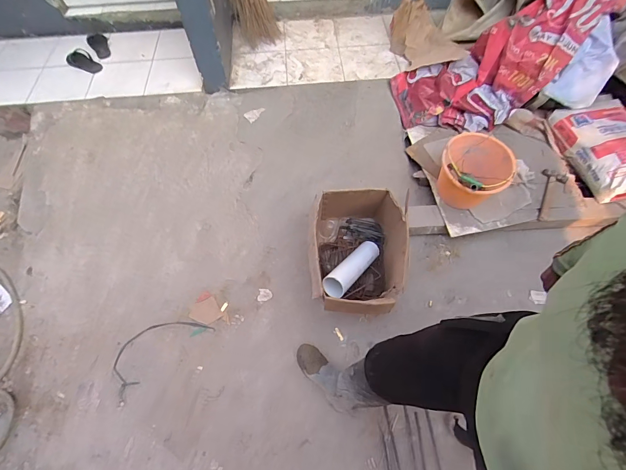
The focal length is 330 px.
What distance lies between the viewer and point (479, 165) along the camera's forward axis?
144.8cm

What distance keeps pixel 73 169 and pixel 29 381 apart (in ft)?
3.174

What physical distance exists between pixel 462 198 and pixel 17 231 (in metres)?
2.138

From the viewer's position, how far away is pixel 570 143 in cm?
170.3

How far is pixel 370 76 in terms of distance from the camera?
177.2 cm

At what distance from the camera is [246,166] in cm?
168.2

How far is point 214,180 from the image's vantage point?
164.1 cm

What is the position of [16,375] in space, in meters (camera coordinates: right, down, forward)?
(-1.225, 0.578, 1.368)

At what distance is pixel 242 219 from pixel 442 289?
98.6cm

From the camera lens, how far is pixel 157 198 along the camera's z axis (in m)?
1.609

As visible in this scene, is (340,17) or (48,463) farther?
(340,17)

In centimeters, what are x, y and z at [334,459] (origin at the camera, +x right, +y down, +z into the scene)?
(7.5, 80.0, 118.2)

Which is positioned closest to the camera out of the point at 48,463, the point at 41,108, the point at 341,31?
the point at 48,463

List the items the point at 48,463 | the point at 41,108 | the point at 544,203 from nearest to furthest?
1. the point at 48,463
2. the point at 544,203
3. the point at 41,108

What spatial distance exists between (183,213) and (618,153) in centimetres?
203.1

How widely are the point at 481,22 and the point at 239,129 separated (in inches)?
58.51

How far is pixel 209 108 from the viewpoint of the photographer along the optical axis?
1732 millimetres

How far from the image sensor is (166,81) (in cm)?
171.5

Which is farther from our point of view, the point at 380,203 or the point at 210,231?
the point at 210,231

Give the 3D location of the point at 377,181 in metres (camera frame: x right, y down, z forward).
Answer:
(0.318, -0.263, 1.625)

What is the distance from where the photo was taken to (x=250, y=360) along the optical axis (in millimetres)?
1346

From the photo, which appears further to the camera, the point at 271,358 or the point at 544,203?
the point at 544,203

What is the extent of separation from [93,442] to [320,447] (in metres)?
0.855
